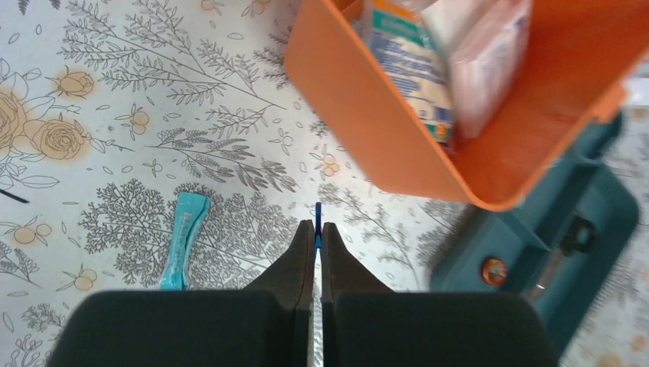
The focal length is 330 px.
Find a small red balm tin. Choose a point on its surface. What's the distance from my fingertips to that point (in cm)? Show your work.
Where the fingertips would meet: pixel (321, 228), depth ≈ 14.9 cm
Small red balm tin: pixel (494, 267), depth ≈ 31.0 cm
Ahead = object depth - fingertip depth = 31.0 - 14.9 = 16.1 cm
Right of the fingertips ≈ 16.2 cm
Down from the fingertips ≈ 5.8 cm
Distance = √(ahead² + right² + down²) = √(16.1² + 16.2² + 5.8²) = 23.6 cm
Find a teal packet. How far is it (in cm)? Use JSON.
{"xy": [192, 208], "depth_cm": 24.1}
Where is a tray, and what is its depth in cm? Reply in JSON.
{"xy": [519, 235], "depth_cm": 32.1}
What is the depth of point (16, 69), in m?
0.212
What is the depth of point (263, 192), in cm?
25.7
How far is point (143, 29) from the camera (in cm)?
23.1
